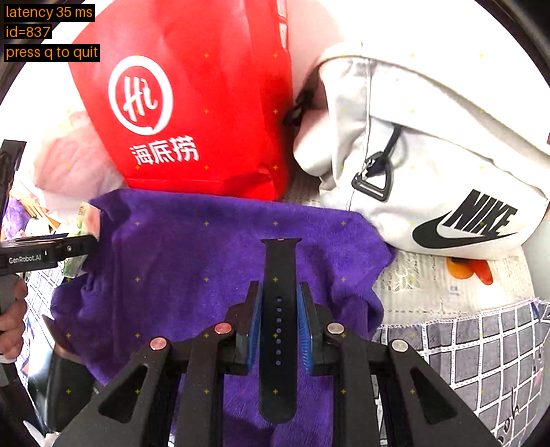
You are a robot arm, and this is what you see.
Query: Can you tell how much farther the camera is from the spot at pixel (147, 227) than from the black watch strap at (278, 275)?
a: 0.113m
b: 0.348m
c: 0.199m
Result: a
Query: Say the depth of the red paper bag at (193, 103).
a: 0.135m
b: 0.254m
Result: a
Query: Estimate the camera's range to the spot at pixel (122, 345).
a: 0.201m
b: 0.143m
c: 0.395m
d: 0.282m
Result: b
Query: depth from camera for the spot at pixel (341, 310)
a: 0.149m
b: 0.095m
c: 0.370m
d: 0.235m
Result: a
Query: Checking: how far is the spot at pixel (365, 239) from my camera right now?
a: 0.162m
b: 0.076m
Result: a
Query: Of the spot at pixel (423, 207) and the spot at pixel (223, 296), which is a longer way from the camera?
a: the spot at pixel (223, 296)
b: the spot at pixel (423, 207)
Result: a
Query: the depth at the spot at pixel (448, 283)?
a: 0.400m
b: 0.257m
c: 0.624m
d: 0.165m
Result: d
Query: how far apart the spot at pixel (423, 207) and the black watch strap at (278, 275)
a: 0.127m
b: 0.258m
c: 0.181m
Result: a
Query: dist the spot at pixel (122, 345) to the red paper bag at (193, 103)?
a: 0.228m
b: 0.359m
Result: a
